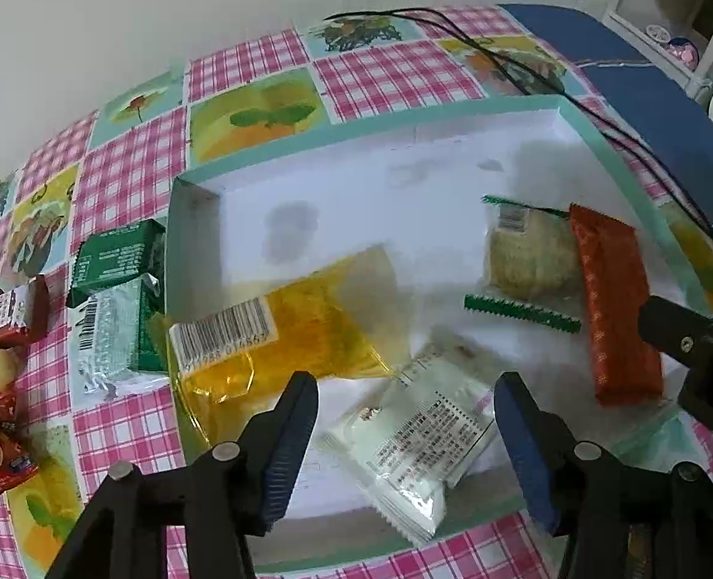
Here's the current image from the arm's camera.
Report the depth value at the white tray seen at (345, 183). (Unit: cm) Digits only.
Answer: 23.5
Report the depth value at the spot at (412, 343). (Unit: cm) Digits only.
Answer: 18.7
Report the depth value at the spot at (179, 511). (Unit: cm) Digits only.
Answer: 6.7
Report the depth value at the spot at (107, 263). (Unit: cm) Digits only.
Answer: 20.2
